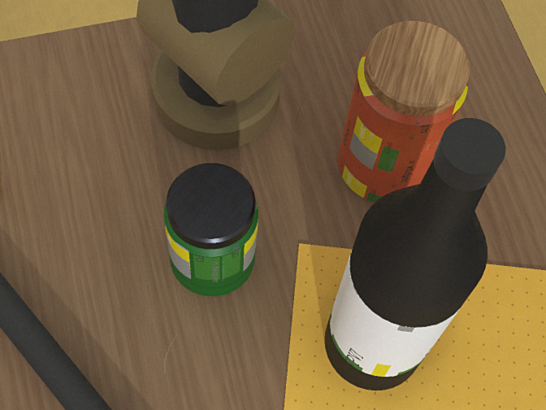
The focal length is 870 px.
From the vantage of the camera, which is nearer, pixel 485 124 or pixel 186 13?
pixel 485 124

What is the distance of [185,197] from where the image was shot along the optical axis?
0.604m

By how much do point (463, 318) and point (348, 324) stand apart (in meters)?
0.149

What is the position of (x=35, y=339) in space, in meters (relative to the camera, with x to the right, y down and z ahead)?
(-0.173, 0.098, 0.636)

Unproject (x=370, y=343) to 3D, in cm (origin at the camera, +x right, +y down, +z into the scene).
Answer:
(6.4, 9.0, 56.7)

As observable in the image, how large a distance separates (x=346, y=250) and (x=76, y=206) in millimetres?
223

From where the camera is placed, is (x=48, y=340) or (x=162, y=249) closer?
(x=48, y=340)

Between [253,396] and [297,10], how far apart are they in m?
0.363

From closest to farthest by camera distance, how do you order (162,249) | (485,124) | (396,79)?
(485,124), (396,79), (162,249)

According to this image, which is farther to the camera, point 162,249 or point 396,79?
point 162,249

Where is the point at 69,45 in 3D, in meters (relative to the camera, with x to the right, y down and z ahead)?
(-0.182, -0.142, 0.782)

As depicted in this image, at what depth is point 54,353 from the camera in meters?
0.633

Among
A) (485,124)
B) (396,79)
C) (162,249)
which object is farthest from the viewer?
(162,249)

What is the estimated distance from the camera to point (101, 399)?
627 millimetres

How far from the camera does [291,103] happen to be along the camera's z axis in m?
0.767

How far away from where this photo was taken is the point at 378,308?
1.691ft

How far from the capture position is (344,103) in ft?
2.525

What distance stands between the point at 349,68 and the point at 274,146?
0.108 metres

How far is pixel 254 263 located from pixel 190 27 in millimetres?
192

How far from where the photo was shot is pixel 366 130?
2.112ft

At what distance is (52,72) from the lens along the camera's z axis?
76.8cm

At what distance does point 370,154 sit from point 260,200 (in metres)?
0.109

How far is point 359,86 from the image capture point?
62.3 centimetres
